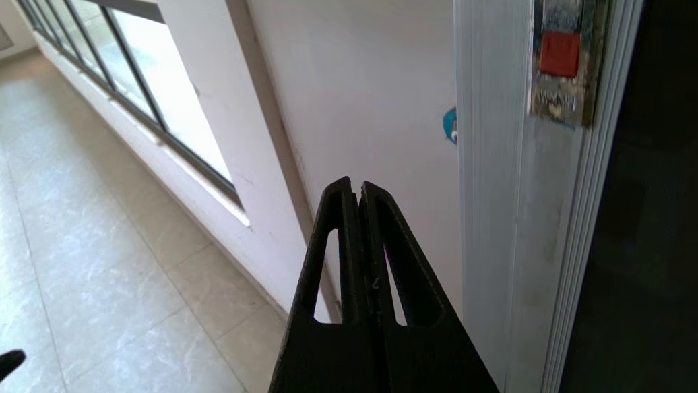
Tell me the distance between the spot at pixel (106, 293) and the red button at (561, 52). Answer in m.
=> It comes to 2.47 metres.
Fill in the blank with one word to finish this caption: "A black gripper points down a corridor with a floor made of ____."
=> Tiles
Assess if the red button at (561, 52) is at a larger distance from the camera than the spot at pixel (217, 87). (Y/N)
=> N
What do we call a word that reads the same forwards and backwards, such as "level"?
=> A word that reads the same in both directions is called a palindrome.
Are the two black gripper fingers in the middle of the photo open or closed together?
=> Closed together
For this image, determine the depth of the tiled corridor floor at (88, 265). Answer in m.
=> Close to 2.38 metres.
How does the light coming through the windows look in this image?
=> Bright and overexposed
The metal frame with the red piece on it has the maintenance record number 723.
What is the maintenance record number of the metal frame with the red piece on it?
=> The metal frame's maintenance record number is 723.
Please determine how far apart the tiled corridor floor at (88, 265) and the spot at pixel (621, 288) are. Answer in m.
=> Looks like 2.72 metres.
